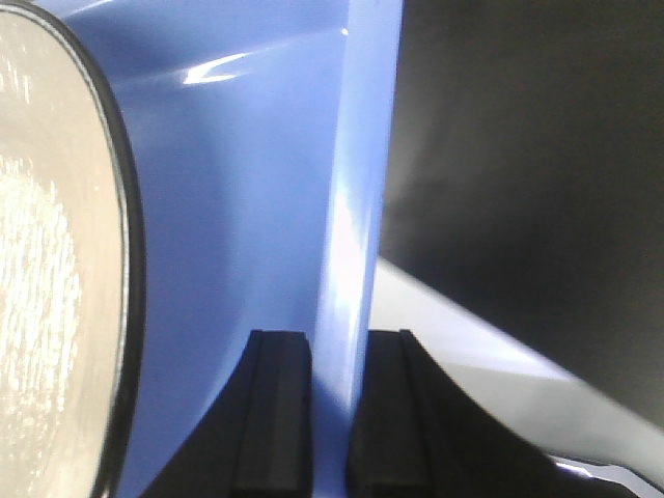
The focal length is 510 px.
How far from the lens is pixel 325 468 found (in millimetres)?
90

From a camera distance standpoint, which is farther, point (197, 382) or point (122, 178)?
point (197, 382)

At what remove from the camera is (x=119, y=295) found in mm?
114

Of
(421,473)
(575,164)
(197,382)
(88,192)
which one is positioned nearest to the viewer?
(421,473)

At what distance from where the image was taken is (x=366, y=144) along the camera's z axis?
0.113m

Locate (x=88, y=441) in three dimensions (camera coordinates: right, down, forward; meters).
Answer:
(-0.055, 0.048, 0.118)

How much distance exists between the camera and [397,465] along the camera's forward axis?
7.0 cm

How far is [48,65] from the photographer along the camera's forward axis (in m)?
0.151

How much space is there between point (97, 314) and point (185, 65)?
111 millimetres

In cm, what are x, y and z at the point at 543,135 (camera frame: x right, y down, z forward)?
(12.3, -5.6, 29.9)

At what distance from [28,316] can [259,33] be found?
0.126 metres

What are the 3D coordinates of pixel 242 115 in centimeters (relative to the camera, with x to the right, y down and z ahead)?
(-3.3, -4.4, 19.3)

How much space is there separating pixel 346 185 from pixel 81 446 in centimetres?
8.8

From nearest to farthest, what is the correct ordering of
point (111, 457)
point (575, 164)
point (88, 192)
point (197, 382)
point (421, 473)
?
point (421, 473), point (111, 457), point (88, 192), point (197, 382), point (575, 164)

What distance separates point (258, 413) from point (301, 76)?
133mm

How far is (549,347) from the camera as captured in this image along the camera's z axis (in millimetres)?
314

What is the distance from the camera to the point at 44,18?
14.9cm

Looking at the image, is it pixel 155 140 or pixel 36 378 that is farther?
pixel 155 140

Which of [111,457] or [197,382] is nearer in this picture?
[111,457]

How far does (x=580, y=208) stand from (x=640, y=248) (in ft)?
0.121

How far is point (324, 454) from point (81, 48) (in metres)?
0.123

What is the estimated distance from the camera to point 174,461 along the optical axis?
0.232ft

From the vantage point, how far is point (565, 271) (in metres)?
0.302
